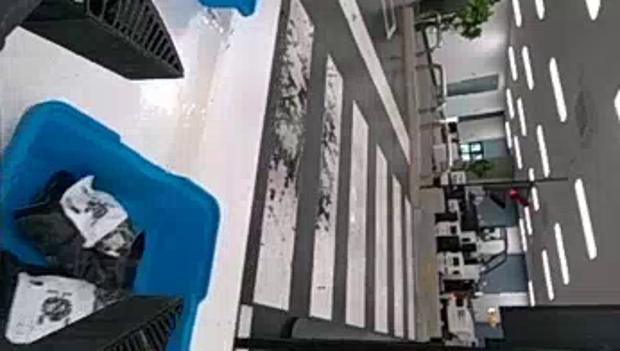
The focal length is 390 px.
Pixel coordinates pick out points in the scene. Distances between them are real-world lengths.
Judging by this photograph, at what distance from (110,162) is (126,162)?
0.015m

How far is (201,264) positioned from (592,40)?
610.6 cm

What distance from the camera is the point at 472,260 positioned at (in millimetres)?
9525

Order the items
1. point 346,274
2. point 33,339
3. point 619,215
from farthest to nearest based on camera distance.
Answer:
point 619,215 → point 346,274 → point 33,339

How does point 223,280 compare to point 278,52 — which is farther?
point 278,52

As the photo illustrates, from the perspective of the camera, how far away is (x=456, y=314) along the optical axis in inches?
334.45

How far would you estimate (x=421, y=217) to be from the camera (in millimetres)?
7375

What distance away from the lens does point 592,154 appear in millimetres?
5311

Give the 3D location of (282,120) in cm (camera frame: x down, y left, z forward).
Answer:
(-35.3, 17.8, 254.4)

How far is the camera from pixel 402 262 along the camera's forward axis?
5.599 m

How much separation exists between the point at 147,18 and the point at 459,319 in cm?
956.5

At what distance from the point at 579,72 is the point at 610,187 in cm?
183.5

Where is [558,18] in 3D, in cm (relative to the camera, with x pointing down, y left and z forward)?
(-258.9, -409.2, 626.7)

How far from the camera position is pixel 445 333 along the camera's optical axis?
8.454 metres

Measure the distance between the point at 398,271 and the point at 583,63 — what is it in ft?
12.827

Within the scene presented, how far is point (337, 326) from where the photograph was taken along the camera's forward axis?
306.0 centimetres

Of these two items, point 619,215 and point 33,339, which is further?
point 619,215

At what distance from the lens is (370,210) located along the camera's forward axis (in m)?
4.269

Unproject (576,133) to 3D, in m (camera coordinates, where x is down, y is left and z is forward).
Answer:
(-0.667, -4.205, 5.962)

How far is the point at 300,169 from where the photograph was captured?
272.1 cm

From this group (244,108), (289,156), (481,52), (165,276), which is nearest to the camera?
(165,276)

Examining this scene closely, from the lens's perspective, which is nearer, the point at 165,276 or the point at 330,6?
the point at 165,276

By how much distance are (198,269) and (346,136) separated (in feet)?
11.054
